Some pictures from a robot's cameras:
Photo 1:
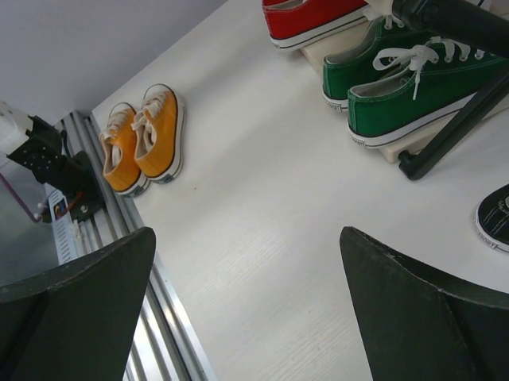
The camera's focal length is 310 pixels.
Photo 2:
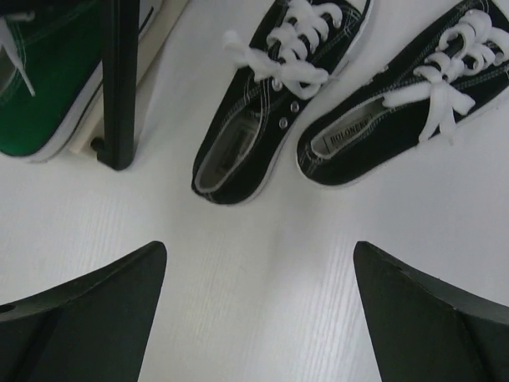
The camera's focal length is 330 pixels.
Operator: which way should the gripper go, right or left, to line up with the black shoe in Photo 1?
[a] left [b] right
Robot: [b] right
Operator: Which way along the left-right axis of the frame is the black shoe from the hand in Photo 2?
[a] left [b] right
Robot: [b] right
